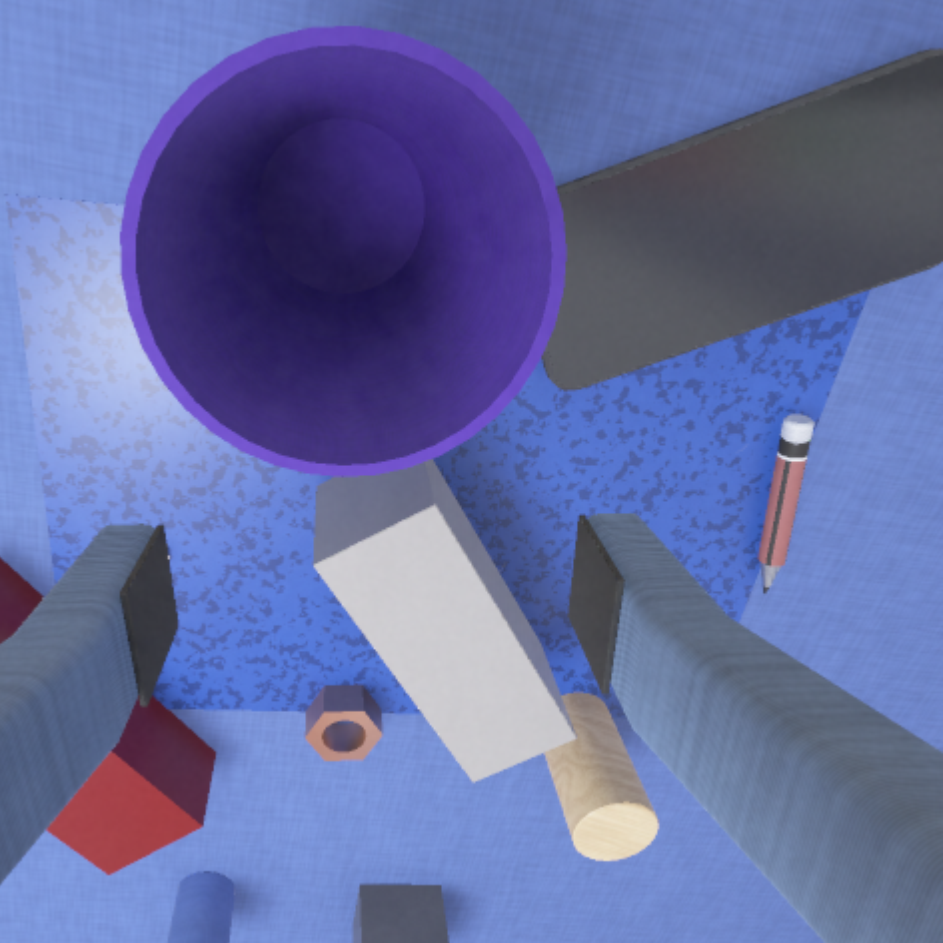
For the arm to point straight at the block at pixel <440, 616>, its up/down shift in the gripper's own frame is 9.4 cm down.
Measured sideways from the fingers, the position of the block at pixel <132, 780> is 10.3 cm left.
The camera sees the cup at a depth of 24.8 cm.
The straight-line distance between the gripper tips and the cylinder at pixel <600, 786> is 25.2 cm.
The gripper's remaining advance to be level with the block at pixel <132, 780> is 13.3 cm.
